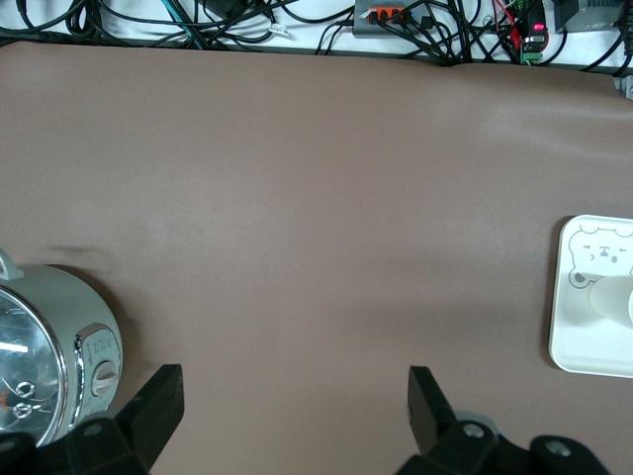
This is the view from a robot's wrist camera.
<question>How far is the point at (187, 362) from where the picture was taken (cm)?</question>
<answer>From the look of it, the point at (187, 362) is 54.4cm from the camera.</answer>
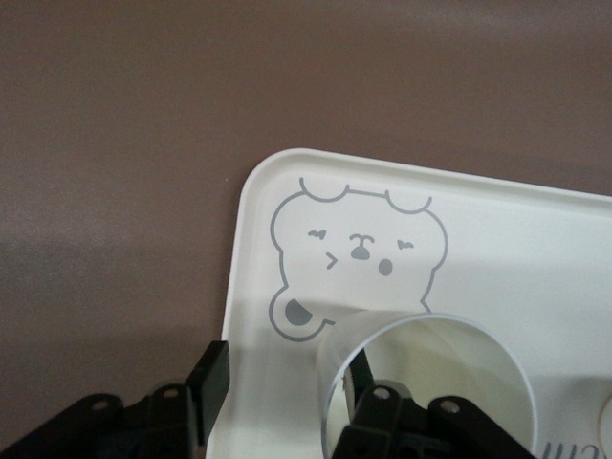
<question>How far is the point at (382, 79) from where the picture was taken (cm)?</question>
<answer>From the look of it, the point at (382, 79) is 22.3cm from the camera.</answer>
